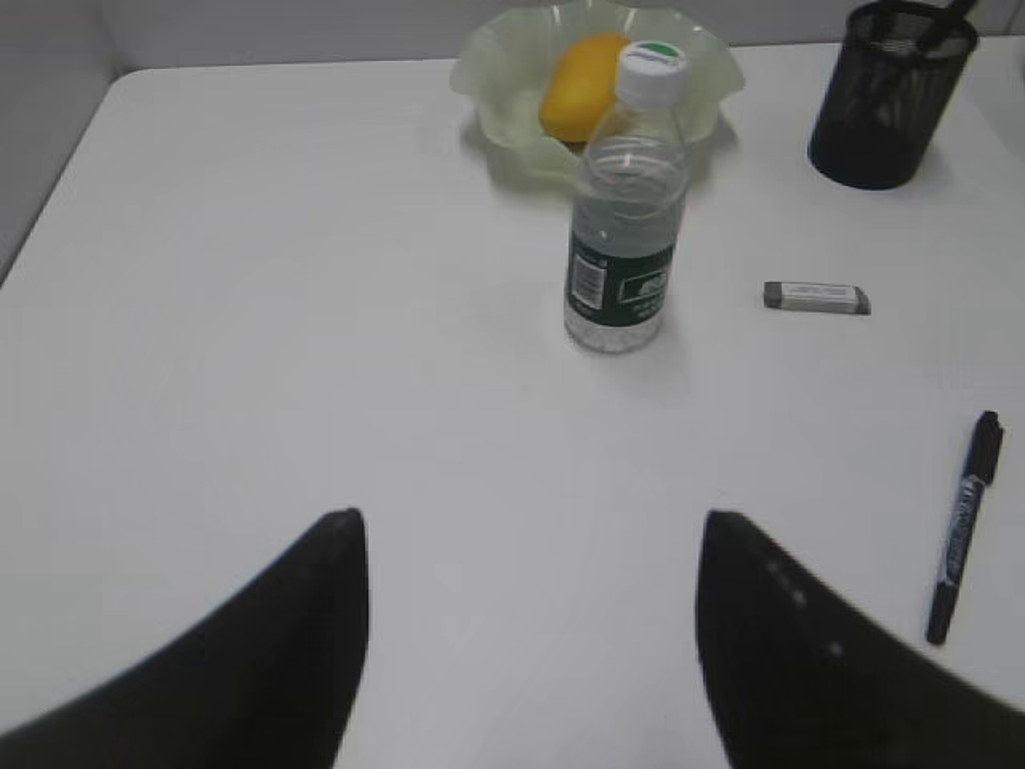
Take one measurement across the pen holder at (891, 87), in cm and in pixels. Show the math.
Physical size ~ 7.5 cm
Endpoints: (835, 69), (939, 119)
Apparent size = sqrt((939 - 835)**2 + (119 - 69)**2) = 115 px
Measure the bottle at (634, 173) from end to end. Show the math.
Physical size ~ 17.0 cm
Endpoints: (599, 349), (660, 44)
Apparent size = sqrt((660 - 599)**2 + (349 - 44)**2) = 311 px
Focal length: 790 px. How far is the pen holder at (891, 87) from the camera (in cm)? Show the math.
Depth = focal length * physical size / apparent size = 790 * 7.5 / 115 = 51.5 cm
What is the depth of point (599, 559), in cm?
37.7
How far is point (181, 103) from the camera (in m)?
0.642
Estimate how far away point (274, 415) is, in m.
0.435
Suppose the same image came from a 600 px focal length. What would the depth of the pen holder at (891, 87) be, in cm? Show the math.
Depth = focal length * physical size / apparent size = 600 * 7.5 / 115 = 39.1 cm
